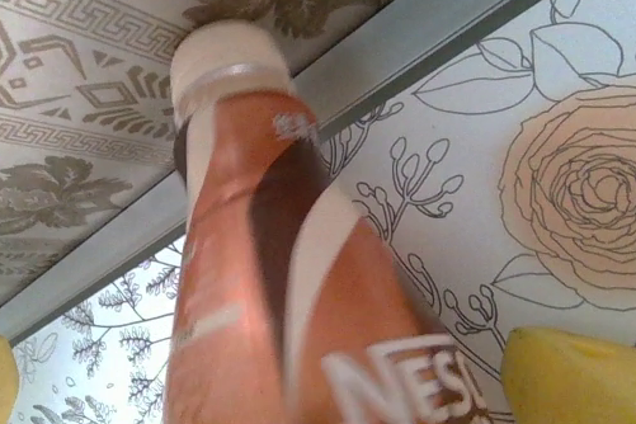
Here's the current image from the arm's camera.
Operator: With focus locked on the brownish bottle at column 307, row 366, does the white cap at column 215, row 46 sit behind the focus or in front of the focus?
Robot: behind the focus
Operator: If the image were displayed upside down on a monitor, which of the white cap at column 215, row 46 or the brownish bottle at column 307, row 366 would a viewer see further down the screen?
Robot: the white cap
Operator: If the photo were flipped upside down, which of the brownish bottle at column 307, row 366 or the white cap at column 215, row 46 would end up nearer the bottom edge?
Robot: the white cap
Operator: If every pixel's x were replaced by width minus x, which side would the white cap at column 215, row 46 land on, left or right?
Robot: right
